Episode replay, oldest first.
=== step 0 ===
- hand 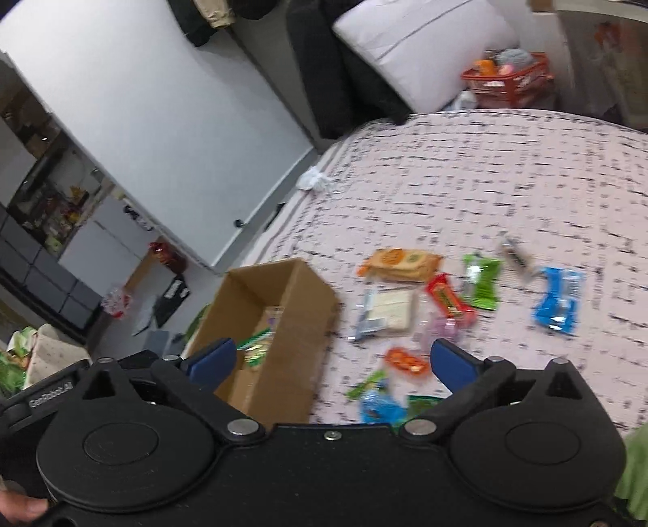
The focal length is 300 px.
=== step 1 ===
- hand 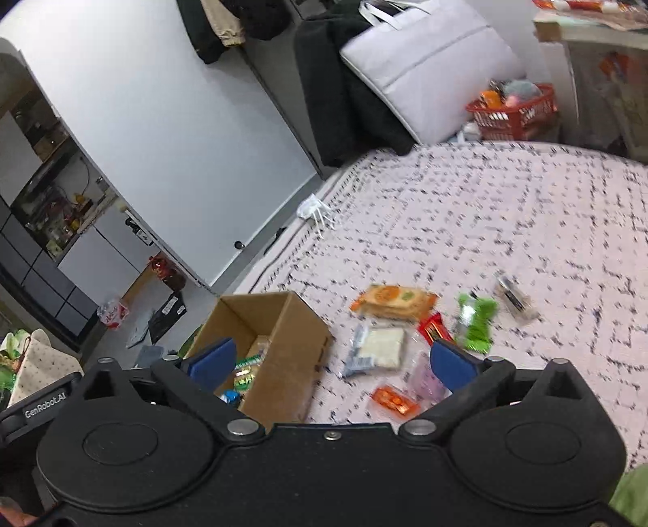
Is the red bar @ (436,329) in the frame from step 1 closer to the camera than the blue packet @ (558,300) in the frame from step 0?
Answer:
Nope
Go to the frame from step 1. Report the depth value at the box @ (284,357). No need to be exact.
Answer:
31 cm
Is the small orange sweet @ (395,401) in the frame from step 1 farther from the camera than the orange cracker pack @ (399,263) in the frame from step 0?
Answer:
Nope
